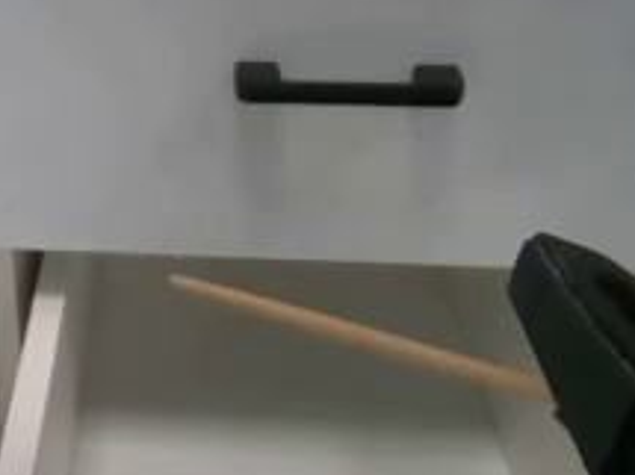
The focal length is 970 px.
The spot at pixel 119,178 is how far from the camera? Roughly is fine.
501 mm
Depth of the spot at pixel 512,435 from the viewer? Roughly is fine.
677 mm
What's the distance to the spot at pixel 500,202 from the camera position? Roughly is fine.
536 mm
nearer the camera? the spot at pixel 261,30 or the spot at pixel 187,337
The spot at pixel 261,30
The spot at pixel 341,157 is how far from the camera? Roughly is fine.
510 mm
Tell me how far into the scene the spot at pixel 586,207 sits, measured from the camera. Roughly is fine.
544 mm
Estimate how far the spot at pixel 119,178 lies from the spot at pixel 586,207 in the physical scene. Roughly is fine.
237 mm
